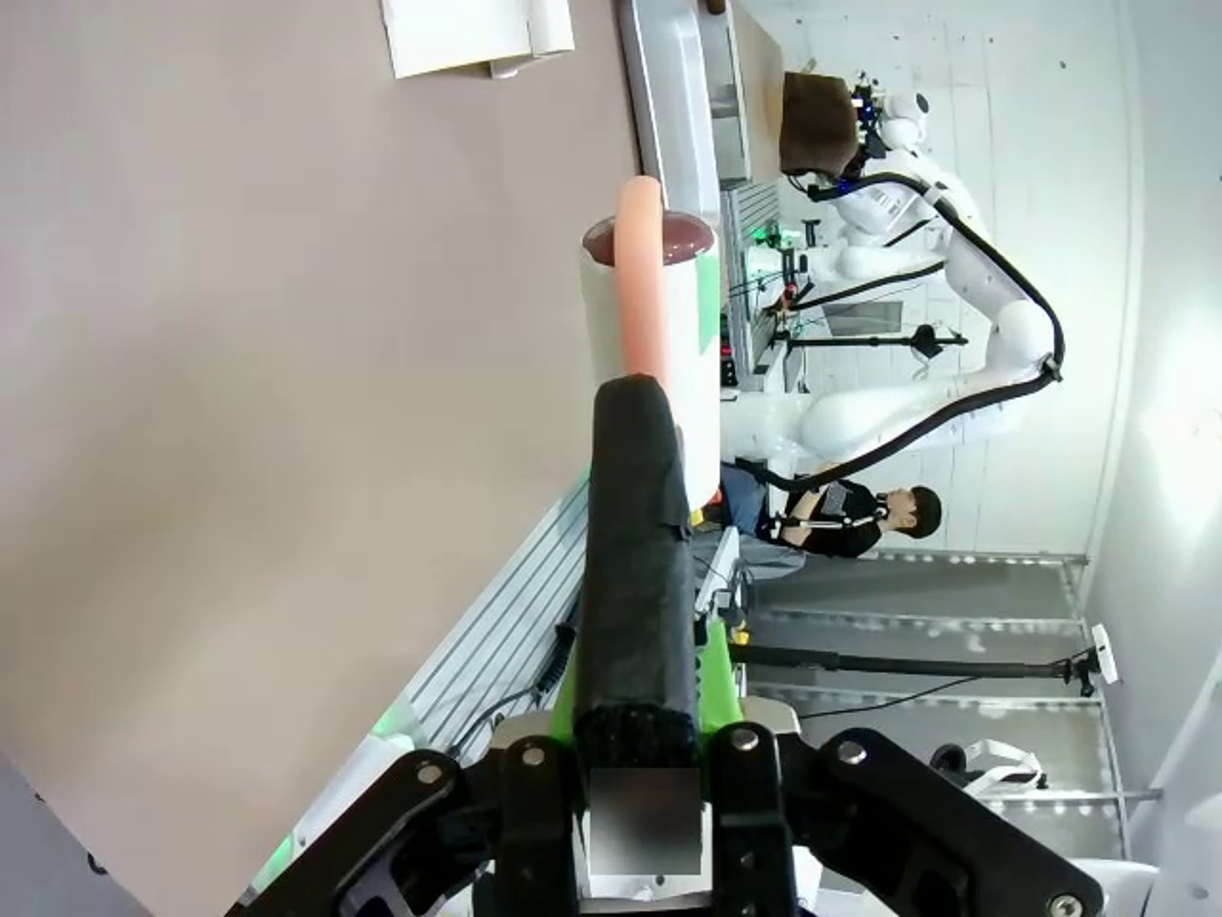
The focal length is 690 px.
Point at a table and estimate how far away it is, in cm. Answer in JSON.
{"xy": [289, 383], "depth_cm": 30.8}
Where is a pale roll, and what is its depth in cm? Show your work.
Location: (653, 287)
Endpoints: (616, 283), (664, 281)
Size in the image = sqrt((664 - 616)^2 + (283 - 281)^2) = 48 px
Real size: about 1.3 cm
Distance from the camera = focal length * real size / size in the image = 690 * 1.3 / 48 = 18.7 cm
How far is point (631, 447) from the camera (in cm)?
14.4
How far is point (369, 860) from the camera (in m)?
0.081
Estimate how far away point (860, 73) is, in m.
3.124
